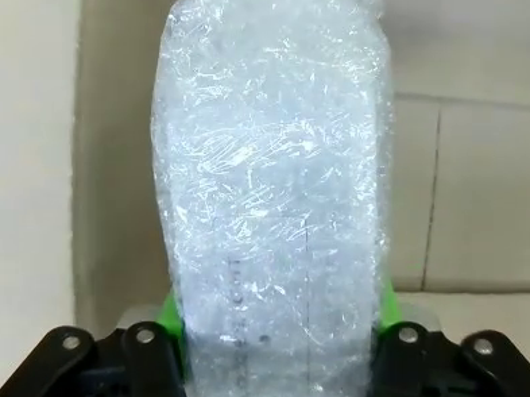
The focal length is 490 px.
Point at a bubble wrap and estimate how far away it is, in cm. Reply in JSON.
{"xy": [273, 123], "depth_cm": 9.5}
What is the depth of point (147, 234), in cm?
19.6
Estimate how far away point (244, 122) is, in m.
0.095
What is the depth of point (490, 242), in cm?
21.5
